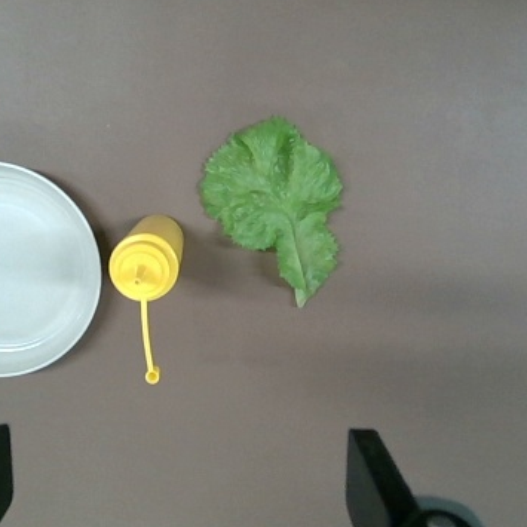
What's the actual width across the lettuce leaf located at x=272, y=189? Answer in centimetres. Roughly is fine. To fit around the lettuce leaf located at x=272, y=189, the fingers should spread 14 cm.
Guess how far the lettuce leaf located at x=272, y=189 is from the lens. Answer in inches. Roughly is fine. The camera sees the lettuce leaf located at x=272, y=189 at a depth of 20 in.
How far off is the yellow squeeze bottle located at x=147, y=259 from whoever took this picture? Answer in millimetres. The yellow squeeze bottle located at x=147, y=259 lies at roughly 382 mm from the camera.
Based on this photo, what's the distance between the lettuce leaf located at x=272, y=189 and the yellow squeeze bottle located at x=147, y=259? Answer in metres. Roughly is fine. A string stretched from the lettuce leaf located at x=272, y=189 to the yellow squeeze bottle located at x=147, y=259 would measure 0.17 m.
